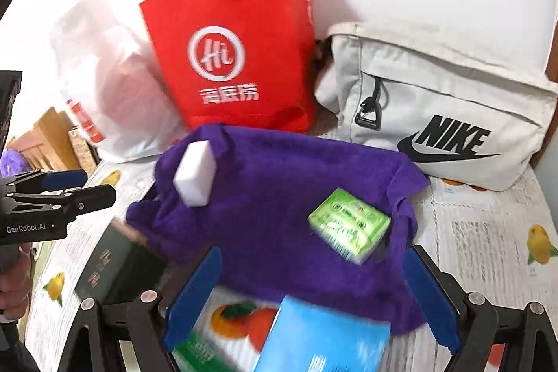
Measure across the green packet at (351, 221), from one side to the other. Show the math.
Real size: about 5.9 cm
Opposite edges: (329, 245), (367, 204)
Apparent size = sqrt((367 - 329)^2 + (245 - 204)^2) = 56 px
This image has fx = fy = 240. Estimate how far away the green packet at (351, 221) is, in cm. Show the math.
Depth = focal length * real size / apparent size = 240 * 5.9 / 56 = 25.3 cm
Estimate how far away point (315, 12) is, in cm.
32.1
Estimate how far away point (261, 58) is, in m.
0.279
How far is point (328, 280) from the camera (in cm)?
22.8
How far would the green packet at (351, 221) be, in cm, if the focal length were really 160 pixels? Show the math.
Depth = focal length * real size / apparent size = 160 * 5.9 / 56 = 16.9 cm
